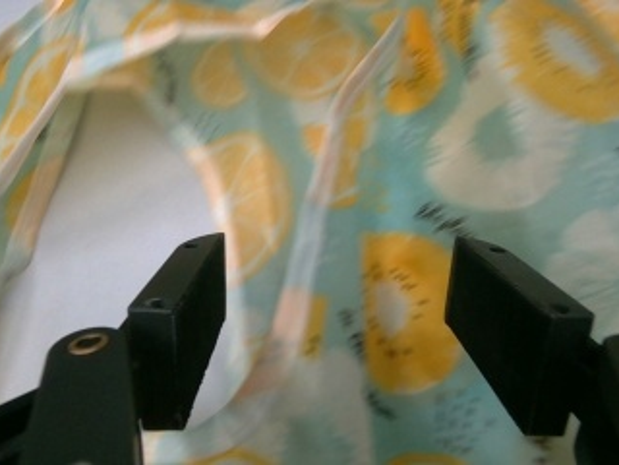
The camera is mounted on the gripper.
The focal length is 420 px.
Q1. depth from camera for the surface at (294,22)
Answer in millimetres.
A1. 157

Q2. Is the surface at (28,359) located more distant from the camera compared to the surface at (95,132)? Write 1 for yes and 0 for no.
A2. 0

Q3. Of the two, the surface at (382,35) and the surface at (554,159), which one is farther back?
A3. surface at (382,35)

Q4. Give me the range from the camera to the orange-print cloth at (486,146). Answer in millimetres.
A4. 131

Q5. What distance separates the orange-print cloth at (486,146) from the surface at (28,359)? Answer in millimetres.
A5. 150

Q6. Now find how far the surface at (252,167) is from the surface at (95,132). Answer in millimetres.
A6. 68

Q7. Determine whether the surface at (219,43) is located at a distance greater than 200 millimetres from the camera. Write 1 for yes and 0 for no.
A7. 0

